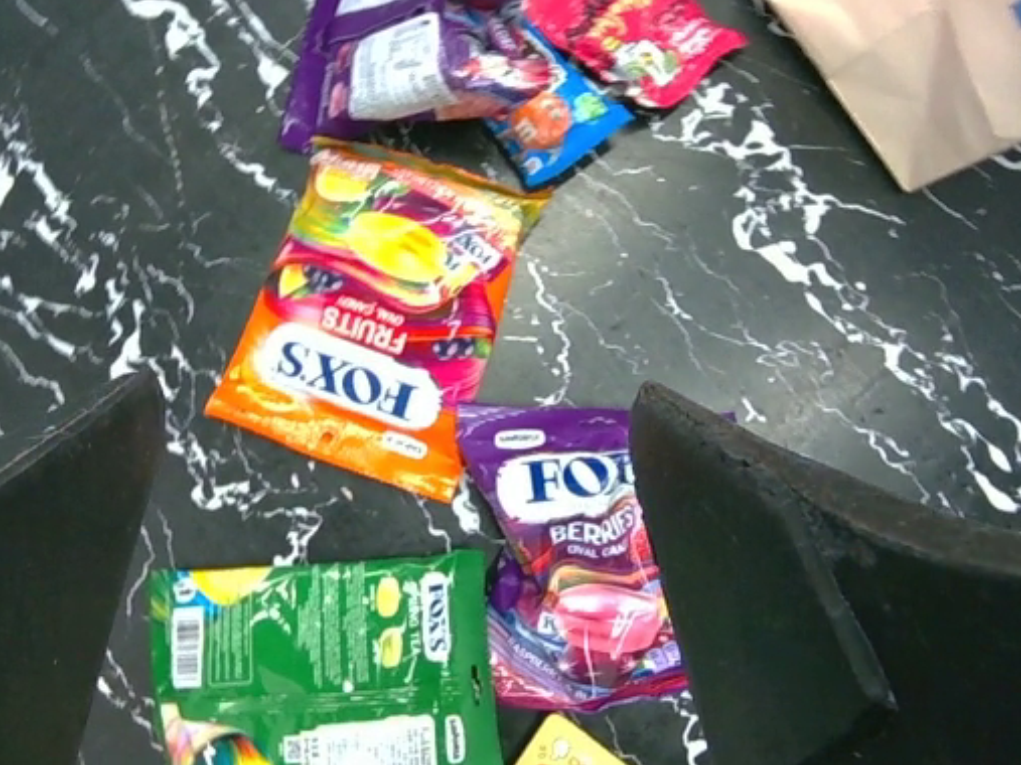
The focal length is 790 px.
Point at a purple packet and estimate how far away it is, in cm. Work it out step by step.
Pixel: (582, 633)
Endpoints: (549, 408), (594, 709)
Size in pixels = √((594 − 549)² + (709 − 408)²) = 304 px
Actual size ≈ 14.3 cm
Distance = focal length × actual size / size in pixels = 790 × 14.3 / 304 = 37.2 cm
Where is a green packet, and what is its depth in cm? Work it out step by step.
Pixel: (349, 667)
Endpoints: (153, 682), (488, 661)
Size in pixels = √((488 − 153)² + (682 − 661)²) = 336 px
Actual size ≈ 16.7 cm
Distance = focal length × actual size / size in pixels = 790 × 16.7 / 336 = 39.3 cm
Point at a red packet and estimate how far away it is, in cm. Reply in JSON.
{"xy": [619, 9], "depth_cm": 44.3}
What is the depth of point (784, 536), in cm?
8.7
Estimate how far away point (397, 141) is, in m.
0.448
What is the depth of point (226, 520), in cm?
41.9
